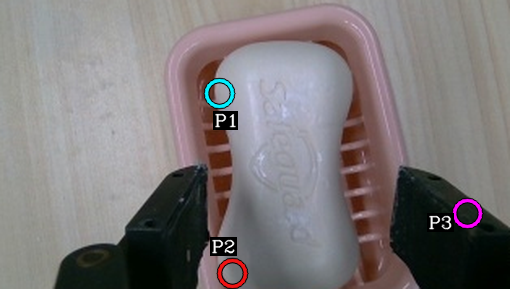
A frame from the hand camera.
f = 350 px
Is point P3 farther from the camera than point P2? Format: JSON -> {"answer": false}
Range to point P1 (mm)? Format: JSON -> {"answer_mm": 131}
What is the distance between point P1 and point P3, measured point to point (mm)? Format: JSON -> {"answer_mm": 89}
